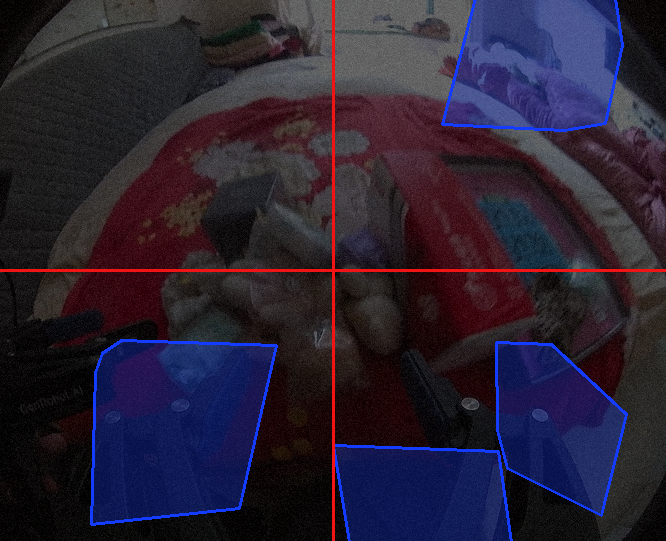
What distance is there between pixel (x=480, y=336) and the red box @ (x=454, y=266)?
They're about 4.4 cm apart.
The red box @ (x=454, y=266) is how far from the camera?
Looks like 14.0 cm.
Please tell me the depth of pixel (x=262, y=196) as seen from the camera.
Somewhere near 22.9 cm.
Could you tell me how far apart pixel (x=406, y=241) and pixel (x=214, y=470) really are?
Somewhere around 25.4 cm.
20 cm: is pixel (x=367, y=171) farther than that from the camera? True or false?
true
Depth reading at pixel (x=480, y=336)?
11.8 cm from the camera.
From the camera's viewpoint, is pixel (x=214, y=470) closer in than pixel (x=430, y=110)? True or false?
true
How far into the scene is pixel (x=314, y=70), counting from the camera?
Pixel (x=314, y=70) sits about 86.4 cm away.
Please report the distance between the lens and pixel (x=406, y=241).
Around 17.1 cm.
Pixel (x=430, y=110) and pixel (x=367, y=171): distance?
Roughly 32.8 cm.
